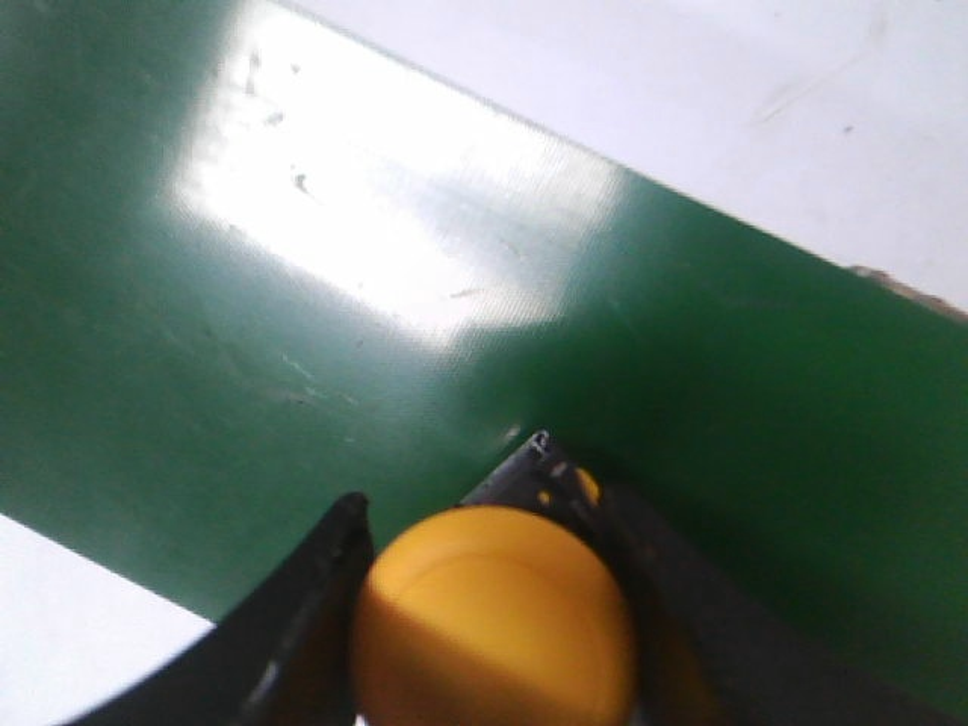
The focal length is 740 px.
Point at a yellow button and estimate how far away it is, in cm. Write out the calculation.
Pixel: (492, 620)
Edge pixels: (356, 616), (628, 616)
Span in the image = 628 - 356 = 272 px
Actual span ≈ 3.3 cm
Depth = focal length × actual span / span in the image = 740 × 3.3 / 272 = 9.0 cm
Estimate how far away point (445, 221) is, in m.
0.19
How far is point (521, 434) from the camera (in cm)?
18.5
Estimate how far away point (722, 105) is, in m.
0.25
